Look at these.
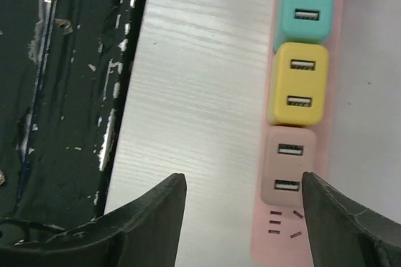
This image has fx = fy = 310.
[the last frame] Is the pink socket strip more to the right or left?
right
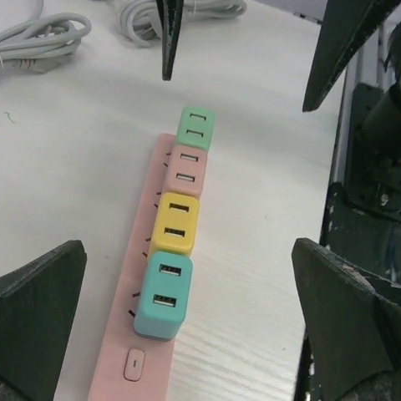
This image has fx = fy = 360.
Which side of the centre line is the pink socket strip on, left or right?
left
